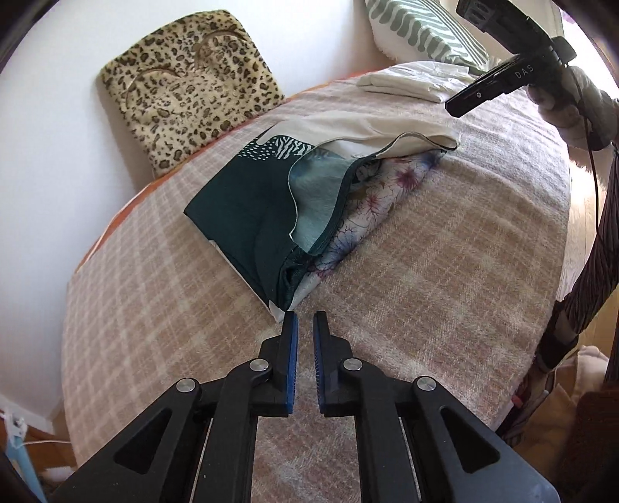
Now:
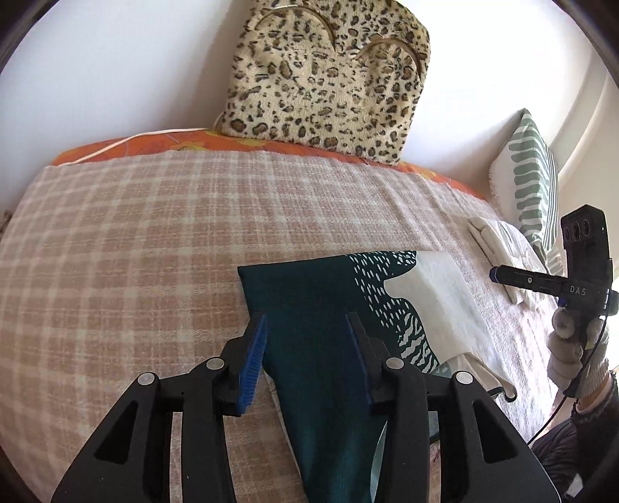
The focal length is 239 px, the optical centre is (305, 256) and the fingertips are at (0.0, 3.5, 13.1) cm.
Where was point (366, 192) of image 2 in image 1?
[259, 130]
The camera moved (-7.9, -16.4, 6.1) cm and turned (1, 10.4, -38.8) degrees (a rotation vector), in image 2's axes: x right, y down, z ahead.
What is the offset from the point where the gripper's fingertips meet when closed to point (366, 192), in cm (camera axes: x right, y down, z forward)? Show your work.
Same point in image 1: (259, 130)
Lens distortion: too large to triangulate
Estimated depth ≈ 34.4 cm
Right of the camera ≈ 9.2 cm
Down from the camera ≈ -9.8 cm
Offset = (right, down, depth) - fingertips = (9.2, -9.8, 34.4) - (0.0, 3.5, 13.1) = (9.2, -13.3, 21.3) cm
Would closing now pinch that exact spot? no
